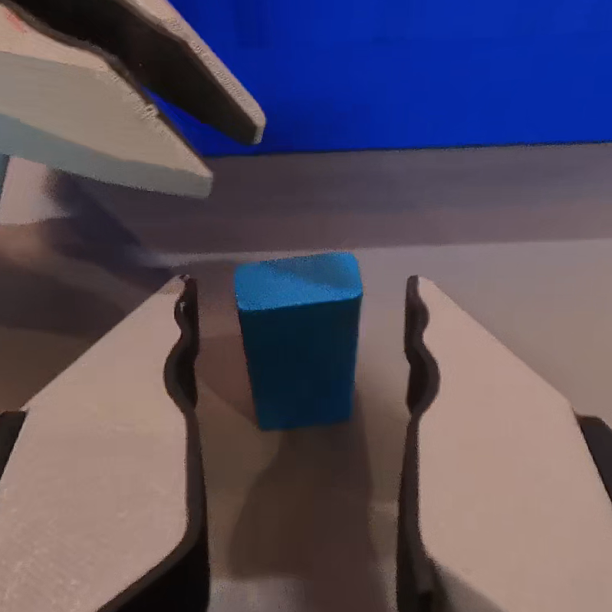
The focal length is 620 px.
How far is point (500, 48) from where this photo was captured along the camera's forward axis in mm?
221

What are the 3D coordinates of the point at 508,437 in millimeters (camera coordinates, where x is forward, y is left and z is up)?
(88, -29, -19)

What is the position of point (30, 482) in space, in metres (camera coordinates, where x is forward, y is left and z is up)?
(0.079, 0.036, -0.023)

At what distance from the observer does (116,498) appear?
0.077 meters

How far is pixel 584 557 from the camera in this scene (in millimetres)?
70

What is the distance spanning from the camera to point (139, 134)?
0.363 ft

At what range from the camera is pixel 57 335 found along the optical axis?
212 millimetres

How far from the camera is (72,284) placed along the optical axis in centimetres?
22.6

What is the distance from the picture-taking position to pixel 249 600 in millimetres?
160

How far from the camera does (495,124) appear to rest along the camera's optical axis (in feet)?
0.826

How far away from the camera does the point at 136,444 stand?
8.5 centimetres

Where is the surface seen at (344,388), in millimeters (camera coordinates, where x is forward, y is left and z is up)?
(174, -11, -24)
